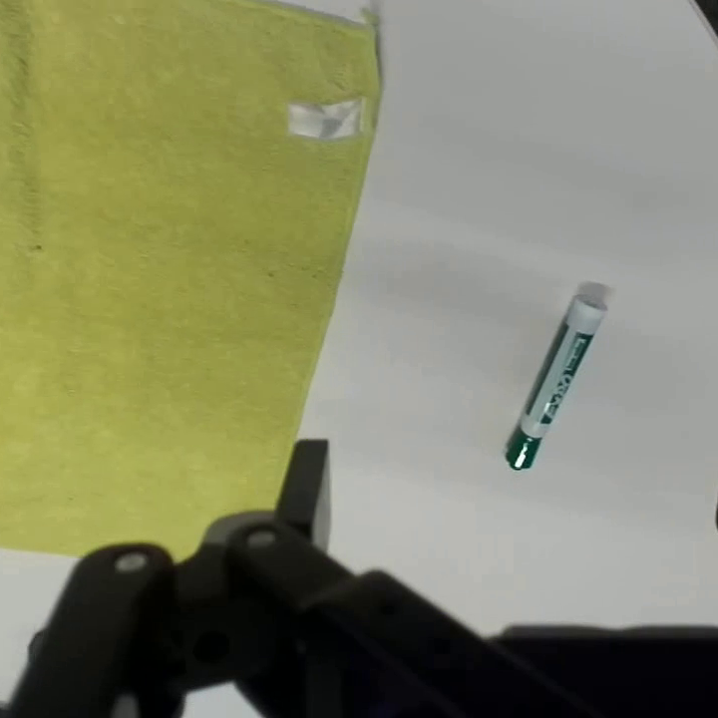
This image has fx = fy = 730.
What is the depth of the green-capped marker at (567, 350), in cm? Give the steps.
Physical size ≈ 13.4 cm
Edge pixels: (513, 470), (598, 283)
Apparent size = sqrt((598 - 513)^2 + (470 - 283)^2) = 205 px
Distance from the camera = focal length * physical size / apparent size = 730 * 13.4 / 205 = 47.7 cm
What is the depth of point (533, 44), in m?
0.358
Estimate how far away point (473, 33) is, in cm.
35.4
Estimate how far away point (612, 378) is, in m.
0.452
